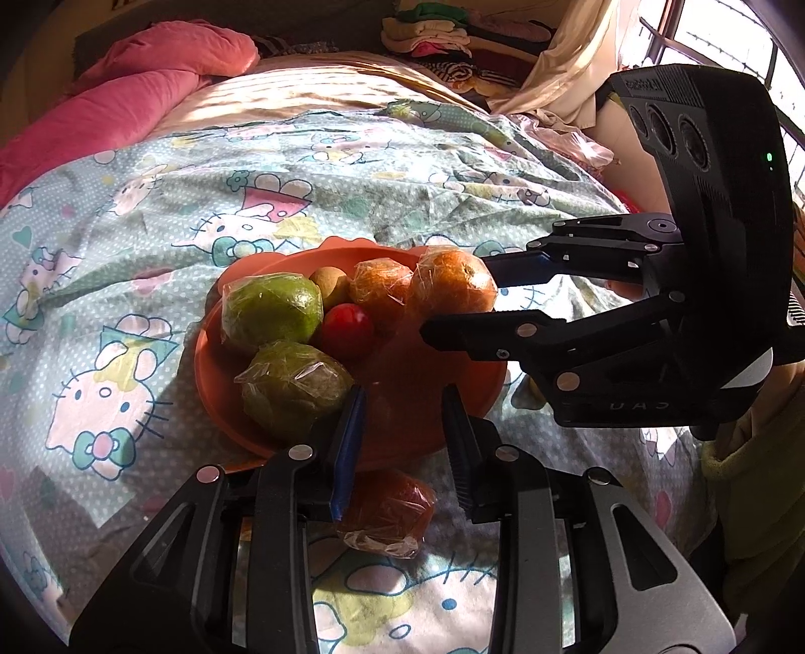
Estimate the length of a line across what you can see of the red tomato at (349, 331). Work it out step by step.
Physical size: about 2.7 cm
Edges: (320, 329), (373, 334)
Size in the image = sqrt((373 - 320)^2 + (334 - 329)^2) = 53 px
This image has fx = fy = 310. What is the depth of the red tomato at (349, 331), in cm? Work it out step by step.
Depth = focal length * physical size / size in the image = 310 * 2.7 / 53 = 15.8 cm
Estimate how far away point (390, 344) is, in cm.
16.0
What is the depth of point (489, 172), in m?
0.291
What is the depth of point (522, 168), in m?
0.344
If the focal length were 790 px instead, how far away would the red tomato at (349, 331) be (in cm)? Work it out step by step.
Depth = focal length * physical size / size in the image = 790 * 2.7 / 53 = 40.2 cm
